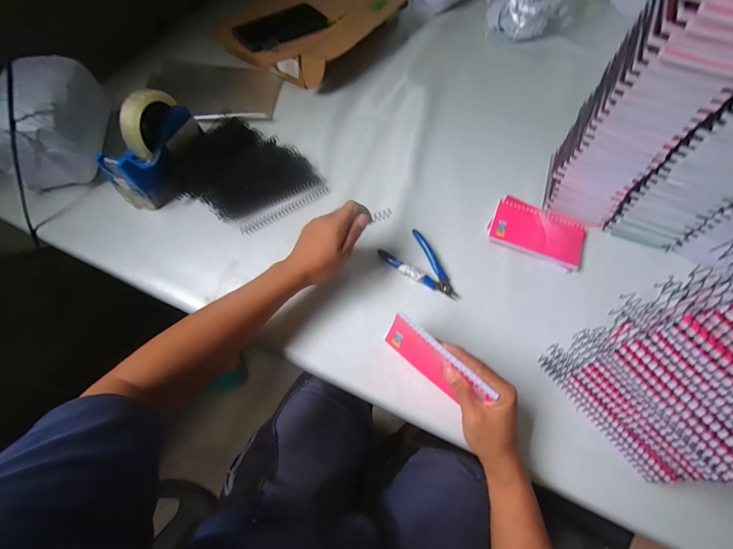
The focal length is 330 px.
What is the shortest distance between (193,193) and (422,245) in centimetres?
37.0

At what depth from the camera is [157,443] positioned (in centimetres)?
25.1

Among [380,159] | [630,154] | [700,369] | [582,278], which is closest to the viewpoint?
[700,369]

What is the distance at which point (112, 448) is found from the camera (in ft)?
0.741

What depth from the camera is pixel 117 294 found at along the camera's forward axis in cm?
93.7

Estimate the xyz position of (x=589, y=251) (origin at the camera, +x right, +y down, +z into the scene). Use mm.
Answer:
(333, -34, 487)

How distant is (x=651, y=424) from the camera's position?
1.049 feet

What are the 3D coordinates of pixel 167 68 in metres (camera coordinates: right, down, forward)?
(-0.421, -0.438, 0.693)

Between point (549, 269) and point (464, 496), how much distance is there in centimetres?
34.0

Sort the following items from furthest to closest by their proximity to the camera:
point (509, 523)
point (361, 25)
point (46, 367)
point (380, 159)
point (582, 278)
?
point (46, 367) → point (361, 25) → point (380, 159) → point (582, 278) → point (509, 523)

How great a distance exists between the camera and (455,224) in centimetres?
51.9

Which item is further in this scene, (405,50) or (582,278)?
(405,50)

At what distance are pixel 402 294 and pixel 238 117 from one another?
1.462 feet

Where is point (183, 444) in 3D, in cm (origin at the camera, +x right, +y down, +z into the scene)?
(-59.1, 55.1, 105.8)

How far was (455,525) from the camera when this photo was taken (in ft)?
1.400

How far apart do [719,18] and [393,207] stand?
37.5 cm

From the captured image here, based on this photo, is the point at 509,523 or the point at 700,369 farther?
the point at 509,523

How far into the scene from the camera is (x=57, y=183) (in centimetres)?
52.0

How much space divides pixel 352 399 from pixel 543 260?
37.5cm

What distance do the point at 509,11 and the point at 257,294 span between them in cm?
81.3

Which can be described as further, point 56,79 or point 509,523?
point 56,79

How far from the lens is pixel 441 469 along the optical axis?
0.482 metres

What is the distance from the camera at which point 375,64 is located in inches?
26.09
